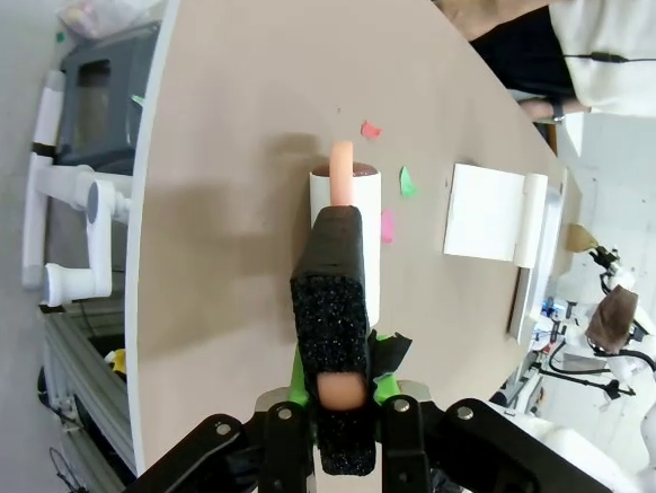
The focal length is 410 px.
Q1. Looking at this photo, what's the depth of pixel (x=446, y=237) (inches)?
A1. 17.4

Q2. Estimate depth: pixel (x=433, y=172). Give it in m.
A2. 0.391

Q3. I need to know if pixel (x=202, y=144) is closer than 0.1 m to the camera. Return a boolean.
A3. False

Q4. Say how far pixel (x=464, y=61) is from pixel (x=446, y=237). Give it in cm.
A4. 20.3

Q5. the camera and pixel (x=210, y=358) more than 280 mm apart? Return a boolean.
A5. False

